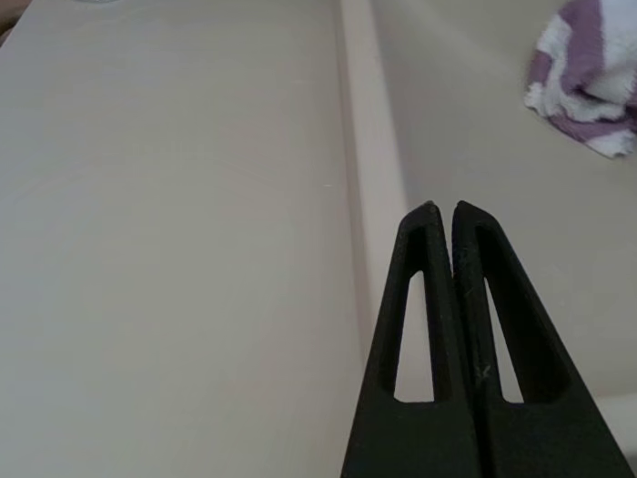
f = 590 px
From the lens, the point at (x=270, y=91) is about 36 centimeters away.
The point at (x=278, y=167) sits 32 centimeters from the camera.
Measured from the camera, the counter near (x=84, y=233) is 30 centimeters away.
Measured from the camera, the point at (x=532, y=67) is 39 centimeters away.
The estimated depth of the point at (x=223, y=294) from the camera is 27 centimeters.
The extra depth of the point at (x=45, y=352) over the point at (x=291, y=472) is 5 centimeters.
